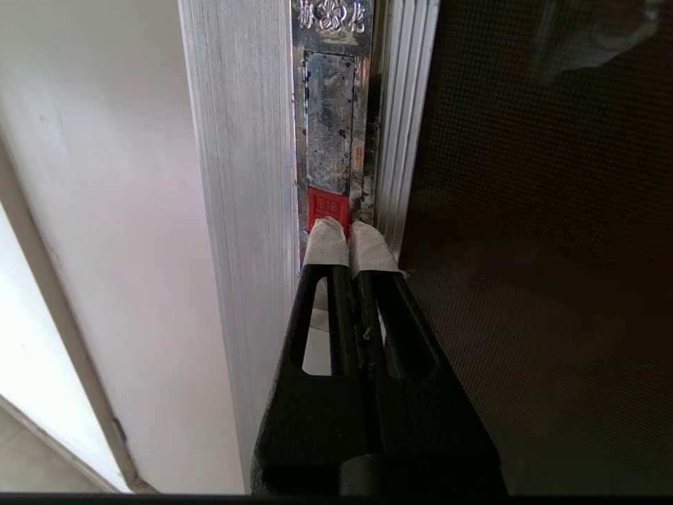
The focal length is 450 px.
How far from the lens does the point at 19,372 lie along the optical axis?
106.6 centimetres

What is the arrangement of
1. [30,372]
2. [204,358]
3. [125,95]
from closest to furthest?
[125,95] → [204,358] → [30,372]

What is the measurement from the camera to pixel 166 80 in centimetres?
39.9

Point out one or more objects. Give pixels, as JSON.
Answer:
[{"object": "worn metal lock strip", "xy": [331, 111]}, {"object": "small red latch", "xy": [325, 207]}]

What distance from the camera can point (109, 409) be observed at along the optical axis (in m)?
0.97

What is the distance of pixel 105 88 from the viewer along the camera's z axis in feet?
1.45

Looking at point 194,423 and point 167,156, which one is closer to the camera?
point 167,156

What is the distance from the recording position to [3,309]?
2.876 feet

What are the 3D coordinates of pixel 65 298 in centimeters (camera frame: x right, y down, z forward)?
(-47.9, 8.1, 76.5)

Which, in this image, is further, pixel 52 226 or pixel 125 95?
pixel 52 226

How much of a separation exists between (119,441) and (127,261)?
26.71 inches

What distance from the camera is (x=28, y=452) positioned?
4.698 ft

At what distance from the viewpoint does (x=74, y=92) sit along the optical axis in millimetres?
468

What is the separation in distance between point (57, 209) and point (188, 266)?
9.60 inches

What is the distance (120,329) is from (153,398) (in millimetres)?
157

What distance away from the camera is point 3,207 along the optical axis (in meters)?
0.66

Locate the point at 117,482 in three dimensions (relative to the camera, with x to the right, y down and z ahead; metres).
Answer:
(-0.586, 0.615, 1.164)

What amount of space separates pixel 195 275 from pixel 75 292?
1.103 feet
